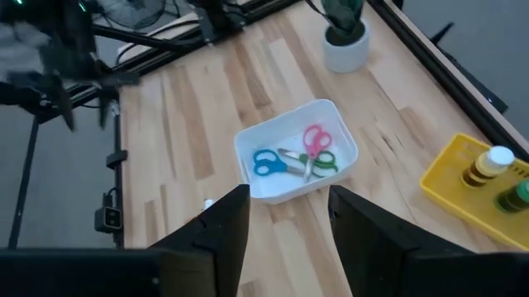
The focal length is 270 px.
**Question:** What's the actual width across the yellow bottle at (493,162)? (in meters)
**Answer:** Approx. 0.036 meters.

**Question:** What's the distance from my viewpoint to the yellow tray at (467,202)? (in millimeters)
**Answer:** Approx. 426 millimeters.

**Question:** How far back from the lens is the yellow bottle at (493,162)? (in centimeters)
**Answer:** Approx. 35.4 centimeters.

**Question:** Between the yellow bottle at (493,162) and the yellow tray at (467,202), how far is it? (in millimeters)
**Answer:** Approx. 101 millimeters.

